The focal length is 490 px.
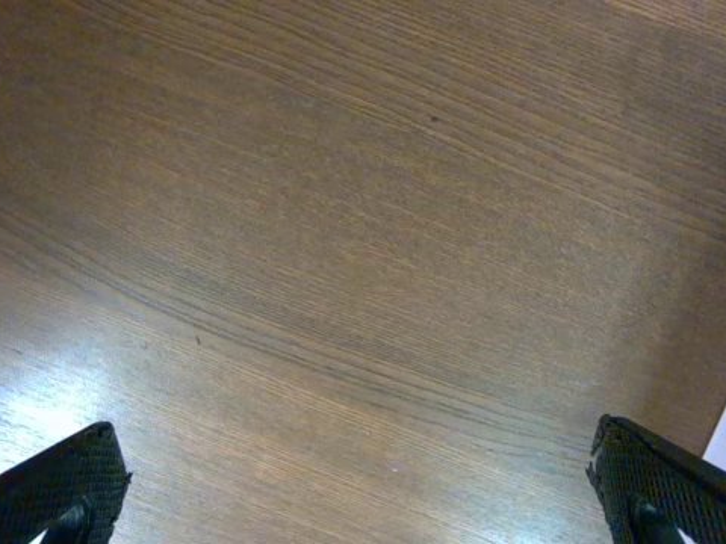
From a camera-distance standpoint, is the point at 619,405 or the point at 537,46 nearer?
the point at 537,46

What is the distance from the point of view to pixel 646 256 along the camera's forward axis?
0.291 meters

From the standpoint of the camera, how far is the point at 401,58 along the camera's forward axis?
286 millimetres

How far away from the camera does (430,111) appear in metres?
0.290

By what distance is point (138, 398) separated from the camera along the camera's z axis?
338 mm

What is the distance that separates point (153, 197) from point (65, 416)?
17.2cm

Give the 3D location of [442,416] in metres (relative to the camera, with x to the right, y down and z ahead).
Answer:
(0.052, 0.094, 0.319)

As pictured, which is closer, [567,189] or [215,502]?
[567,189]

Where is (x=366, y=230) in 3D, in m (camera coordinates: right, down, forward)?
(0.002, -0.026, 0.304)

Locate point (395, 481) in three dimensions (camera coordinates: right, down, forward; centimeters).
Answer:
(2.2, 14.1, 33.0)

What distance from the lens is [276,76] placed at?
0.966ft

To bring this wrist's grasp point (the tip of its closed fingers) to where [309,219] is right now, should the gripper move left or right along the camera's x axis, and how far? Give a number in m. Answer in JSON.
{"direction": "left", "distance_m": 0.033}

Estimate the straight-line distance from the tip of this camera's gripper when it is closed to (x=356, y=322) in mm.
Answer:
219

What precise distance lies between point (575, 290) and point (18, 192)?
36.3 cm

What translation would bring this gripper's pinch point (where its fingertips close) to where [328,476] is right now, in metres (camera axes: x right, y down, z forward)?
(-0.022, 0.106, 0.239)

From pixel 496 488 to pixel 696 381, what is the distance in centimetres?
14.2

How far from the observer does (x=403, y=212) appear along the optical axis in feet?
0.986

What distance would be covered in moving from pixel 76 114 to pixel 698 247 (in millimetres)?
390

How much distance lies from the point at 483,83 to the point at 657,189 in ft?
0.391

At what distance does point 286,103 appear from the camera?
29.6 centimetres

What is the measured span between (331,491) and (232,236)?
18.6cm

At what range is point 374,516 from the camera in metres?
0.336

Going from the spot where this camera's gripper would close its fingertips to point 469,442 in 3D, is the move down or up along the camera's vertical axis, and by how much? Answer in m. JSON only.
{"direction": "down", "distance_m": 0.077}

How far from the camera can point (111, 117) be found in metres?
0.308

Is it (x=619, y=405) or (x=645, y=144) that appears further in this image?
(x=619, y=405)
